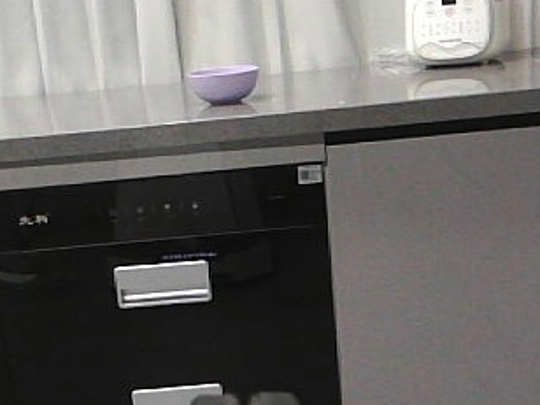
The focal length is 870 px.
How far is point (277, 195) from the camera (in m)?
1.399
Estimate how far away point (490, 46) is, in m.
1.712
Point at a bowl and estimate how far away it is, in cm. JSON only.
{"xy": [221, 85], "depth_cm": 150.6}
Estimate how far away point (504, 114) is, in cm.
139.8
